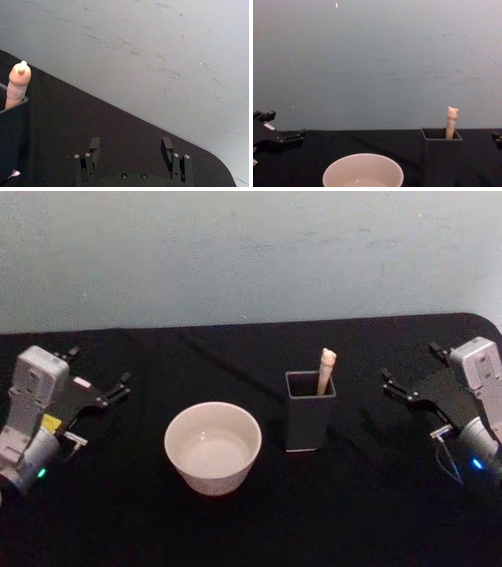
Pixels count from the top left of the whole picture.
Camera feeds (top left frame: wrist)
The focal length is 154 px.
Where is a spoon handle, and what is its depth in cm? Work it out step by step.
Position in the image: (18, 81)
Edges: (15, 105), (22, 60)
Apparent size = sqrt((22 - 15)**2 + (105 - 60)**2) = 46 px
True size ~ 4.6 cm
Distance = focal length * true size / apparent size = 154 * 4.6 / 46 = 15.4 cm
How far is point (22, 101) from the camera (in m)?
0.162
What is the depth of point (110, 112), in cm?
41.4
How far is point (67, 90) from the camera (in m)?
0.429
